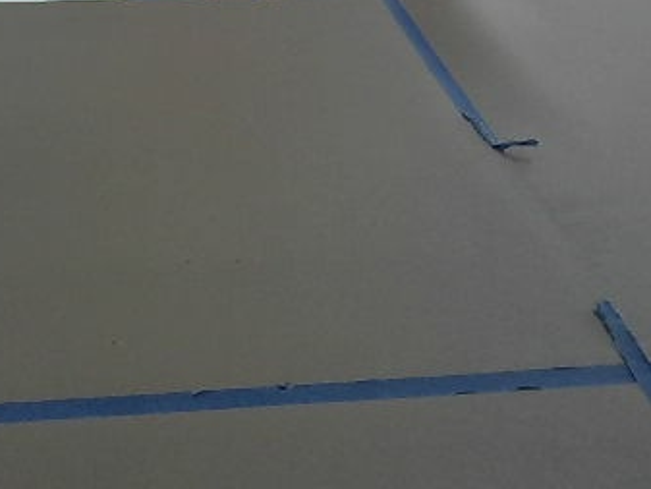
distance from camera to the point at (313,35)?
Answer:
Somewhere near 59.4 cm.
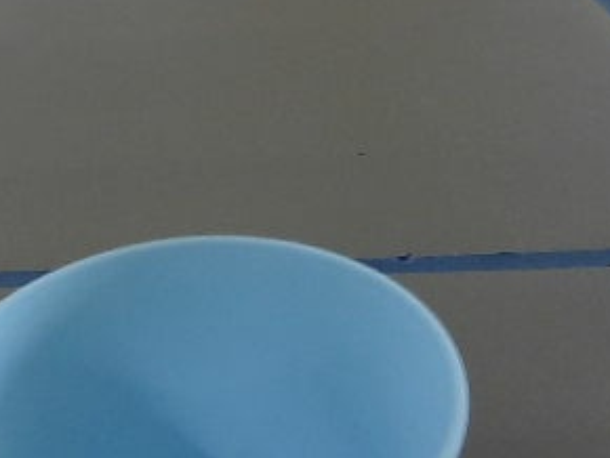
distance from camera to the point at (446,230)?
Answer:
Somewhere near 34.2 cm.
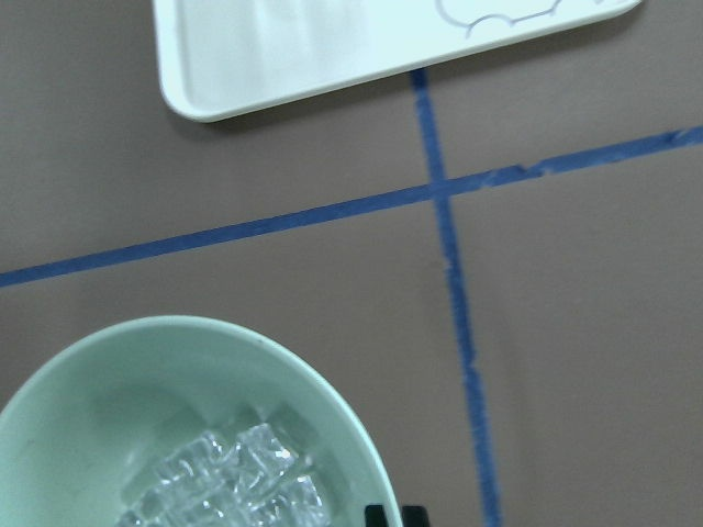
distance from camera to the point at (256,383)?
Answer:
Somewhere near 19.8 cm.
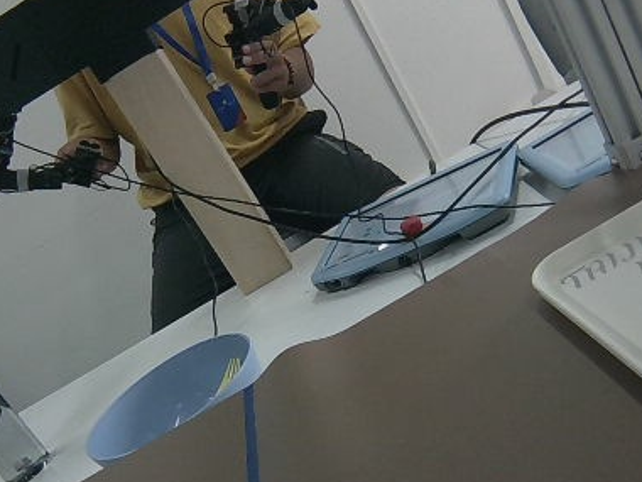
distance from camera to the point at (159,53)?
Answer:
Somewhere near 119.1 cm.
